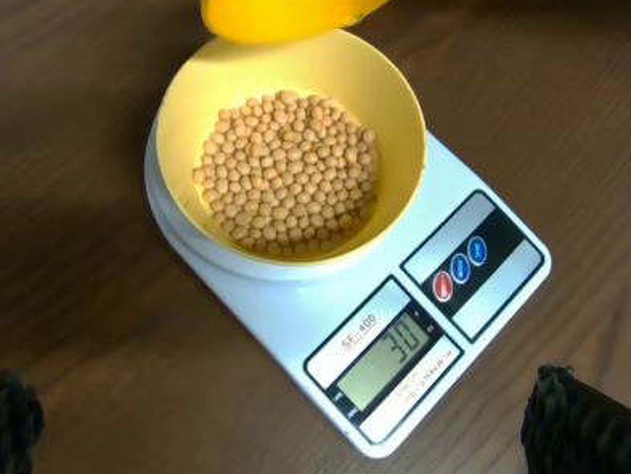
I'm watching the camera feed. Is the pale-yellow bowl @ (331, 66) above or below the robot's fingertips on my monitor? above
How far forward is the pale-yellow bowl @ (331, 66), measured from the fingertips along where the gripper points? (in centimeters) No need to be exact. 20
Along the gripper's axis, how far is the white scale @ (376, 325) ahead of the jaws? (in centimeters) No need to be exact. 15
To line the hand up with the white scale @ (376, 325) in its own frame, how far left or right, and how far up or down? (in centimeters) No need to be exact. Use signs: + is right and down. (5, 9)
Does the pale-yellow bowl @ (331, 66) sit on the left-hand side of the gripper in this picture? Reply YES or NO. NO
